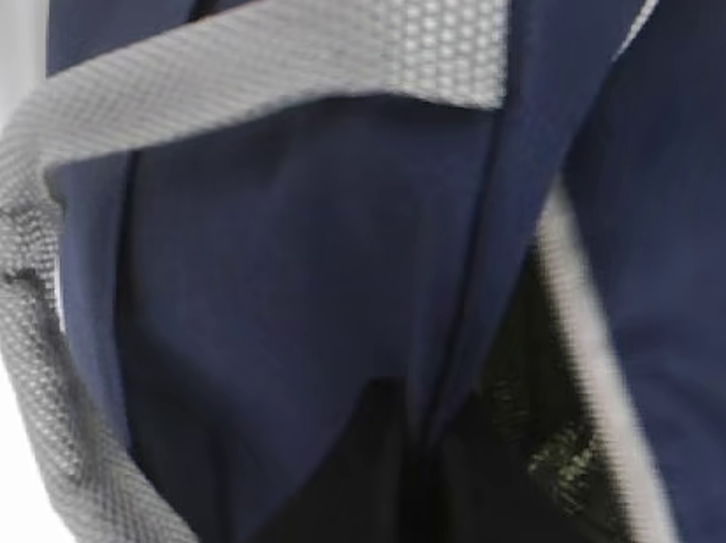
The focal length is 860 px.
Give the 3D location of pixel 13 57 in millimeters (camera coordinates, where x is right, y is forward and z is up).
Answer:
(-114, 292, 70)

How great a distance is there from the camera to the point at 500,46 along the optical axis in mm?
98

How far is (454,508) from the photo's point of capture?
0.282ft

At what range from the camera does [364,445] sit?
3.84 inches

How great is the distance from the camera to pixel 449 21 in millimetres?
98

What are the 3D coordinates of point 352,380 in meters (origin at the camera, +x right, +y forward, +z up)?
(-0.001, 0.119, -0.015)

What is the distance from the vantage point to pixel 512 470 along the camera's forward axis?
0.303 ft

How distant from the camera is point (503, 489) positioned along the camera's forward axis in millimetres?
88

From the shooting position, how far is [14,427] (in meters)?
0.30

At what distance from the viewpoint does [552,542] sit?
0.256ft

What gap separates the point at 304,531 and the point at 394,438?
0.02 metres

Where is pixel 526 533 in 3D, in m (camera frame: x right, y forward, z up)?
(0.015, 0.080, -0.024)

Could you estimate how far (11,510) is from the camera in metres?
0.31
